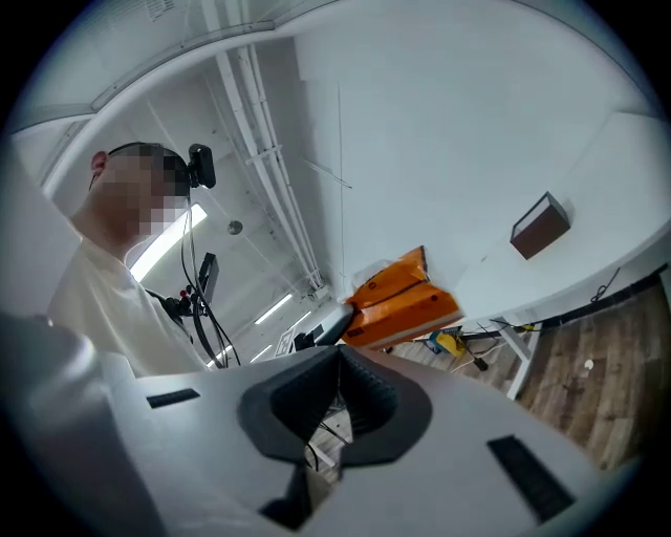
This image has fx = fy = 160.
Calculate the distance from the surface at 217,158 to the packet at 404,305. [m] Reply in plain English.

About 2.73 m apart.

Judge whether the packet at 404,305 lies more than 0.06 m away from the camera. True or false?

true

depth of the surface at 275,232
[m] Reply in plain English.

Looks like 3.44 m.

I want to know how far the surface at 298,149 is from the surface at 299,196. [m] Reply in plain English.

Around 1.03 m, point to point.

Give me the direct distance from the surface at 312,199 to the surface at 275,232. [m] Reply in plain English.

It's about 1.48 m.

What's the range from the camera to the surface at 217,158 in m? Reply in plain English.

Depth: 1.59 m.

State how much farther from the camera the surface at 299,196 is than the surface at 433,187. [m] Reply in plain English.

Something like 1.80 m.

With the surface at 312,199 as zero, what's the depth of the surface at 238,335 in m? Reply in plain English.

About 2.10 m further away.

